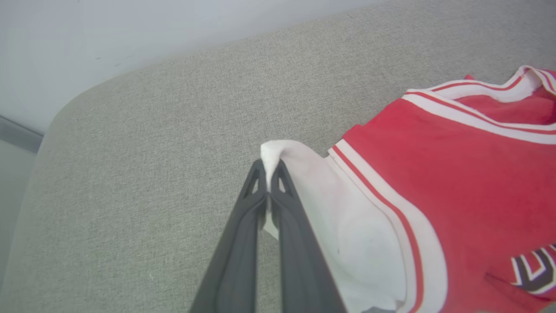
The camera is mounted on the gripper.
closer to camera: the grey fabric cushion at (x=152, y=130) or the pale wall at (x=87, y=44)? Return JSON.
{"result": "grey fabric cushion"}

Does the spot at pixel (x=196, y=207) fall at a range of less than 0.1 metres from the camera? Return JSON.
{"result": false}

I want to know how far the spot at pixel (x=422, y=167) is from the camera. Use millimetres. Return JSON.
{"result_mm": 164}

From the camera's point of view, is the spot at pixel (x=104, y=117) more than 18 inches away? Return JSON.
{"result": false}

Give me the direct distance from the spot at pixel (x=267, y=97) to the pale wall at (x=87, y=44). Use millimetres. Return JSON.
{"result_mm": 456}

